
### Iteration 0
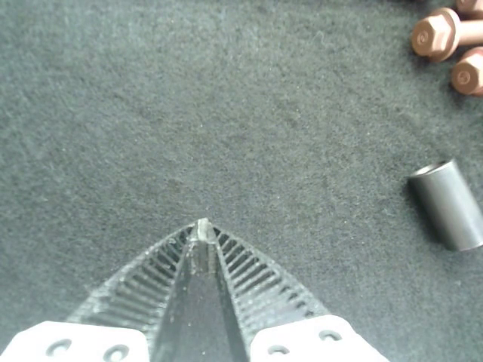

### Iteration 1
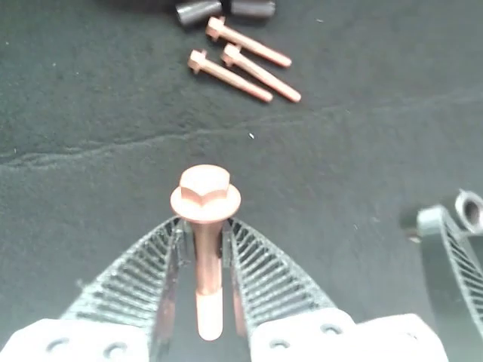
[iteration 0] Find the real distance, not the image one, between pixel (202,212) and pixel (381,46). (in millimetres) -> Approx. 110 mm.
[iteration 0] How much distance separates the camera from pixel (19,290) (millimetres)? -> Approx. 133 mm.
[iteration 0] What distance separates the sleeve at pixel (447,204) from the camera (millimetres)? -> Approx. 139 mm.
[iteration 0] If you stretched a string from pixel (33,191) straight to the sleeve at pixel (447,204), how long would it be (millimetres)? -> Approx. 166 mm.
